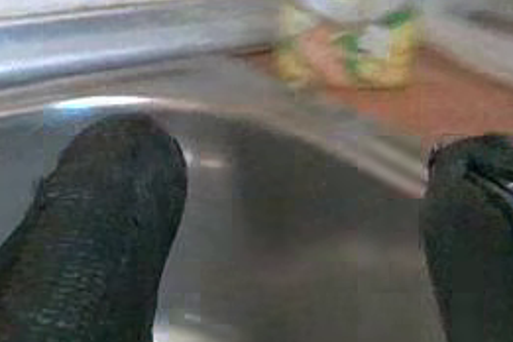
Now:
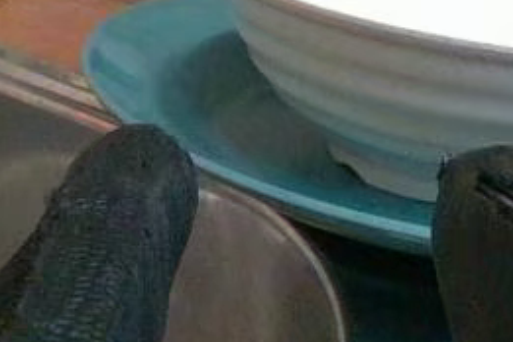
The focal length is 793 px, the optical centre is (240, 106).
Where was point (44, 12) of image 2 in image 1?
[449, 107]
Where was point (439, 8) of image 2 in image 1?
out of view
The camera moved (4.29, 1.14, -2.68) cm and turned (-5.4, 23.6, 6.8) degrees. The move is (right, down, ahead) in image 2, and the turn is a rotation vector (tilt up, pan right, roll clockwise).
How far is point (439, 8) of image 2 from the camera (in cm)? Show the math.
Match in image 1: out of view, so can't triangulate
Depth by eye: about 31.4 cm
